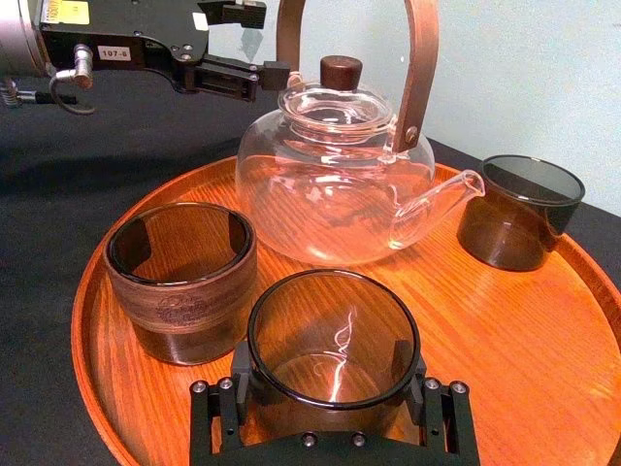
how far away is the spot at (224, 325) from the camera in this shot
Around 18.6 cm.
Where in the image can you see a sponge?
This image doesn't seem to have a sponge in it.
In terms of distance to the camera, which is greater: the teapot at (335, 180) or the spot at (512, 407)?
The more distant is the teapot at (335, 180).
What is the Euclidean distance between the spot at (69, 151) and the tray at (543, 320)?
Best guess: 45.2 cm.
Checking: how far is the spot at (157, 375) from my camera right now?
The camera is 19.0 cm from the spot at (157, 375).
